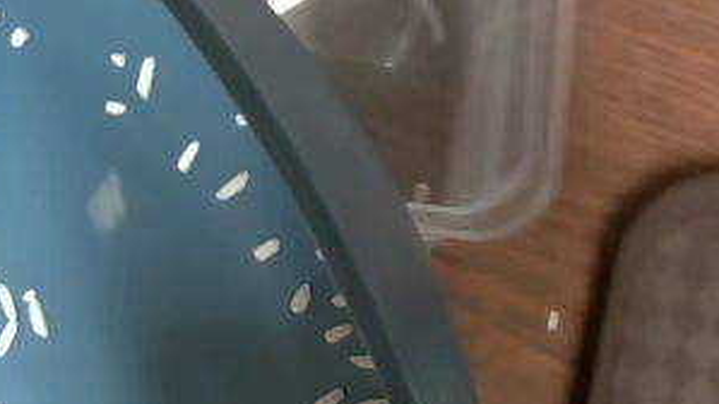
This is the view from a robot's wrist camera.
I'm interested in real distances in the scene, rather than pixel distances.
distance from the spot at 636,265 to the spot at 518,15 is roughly 4.1 in
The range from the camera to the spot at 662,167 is 11.1 in.
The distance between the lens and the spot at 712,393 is 10.2 in.
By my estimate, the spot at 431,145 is 10.9 in from the camera.
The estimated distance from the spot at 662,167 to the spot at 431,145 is 3.5 in.
